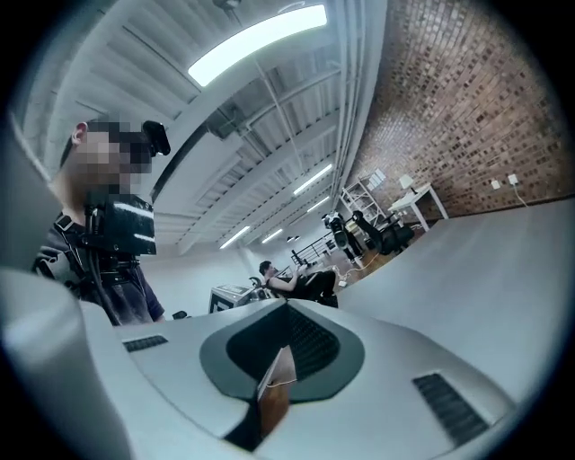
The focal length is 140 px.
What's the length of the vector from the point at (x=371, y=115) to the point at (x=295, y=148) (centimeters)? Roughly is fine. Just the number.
153

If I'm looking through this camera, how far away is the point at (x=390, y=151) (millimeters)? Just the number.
1955

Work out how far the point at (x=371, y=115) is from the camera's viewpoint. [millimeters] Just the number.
1729

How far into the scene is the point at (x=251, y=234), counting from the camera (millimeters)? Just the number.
5426

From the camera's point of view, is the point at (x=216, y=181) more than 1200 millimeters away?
yes

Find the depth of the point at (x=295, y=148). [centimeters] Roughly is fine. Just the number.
219

